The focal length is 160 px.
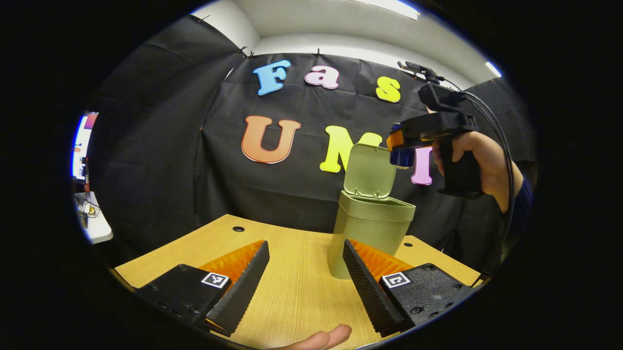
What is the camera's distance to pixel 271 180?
2.519 feet

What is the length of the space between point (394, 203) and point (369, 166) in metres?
0.164

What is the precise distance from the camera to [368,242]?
0.325 meters

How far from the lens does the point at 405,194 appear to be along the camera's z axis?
0.773m

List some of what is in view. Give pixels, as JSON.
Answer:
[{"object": "bright screen", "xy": [80, 146]}, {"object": "can", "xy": [401, 154]}]

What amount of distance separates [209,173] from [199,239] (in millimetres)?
435

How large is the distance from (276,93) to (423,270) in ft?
3.279

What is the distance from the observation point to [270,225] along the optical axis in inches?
27.78

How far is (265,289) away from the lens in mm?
264

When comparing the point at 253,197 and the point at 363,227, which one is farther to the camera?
the point at 253,197

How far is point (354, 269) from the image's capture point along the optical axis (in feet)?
0.341

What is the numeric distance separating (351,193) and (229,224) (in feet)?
1.758

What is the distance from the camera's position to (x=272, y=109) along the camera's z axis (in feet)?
2.574

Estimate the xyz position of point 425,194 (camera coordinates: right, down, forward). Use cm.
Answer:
(68.7, 10.7, 74.2)

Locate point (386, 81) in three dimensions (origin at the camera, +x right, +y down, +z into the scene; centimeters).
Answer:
(51.9, -74.3, 76.6)

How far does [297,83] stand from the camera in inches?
31.33

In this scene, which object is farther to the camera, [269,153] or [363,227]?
[269,153]
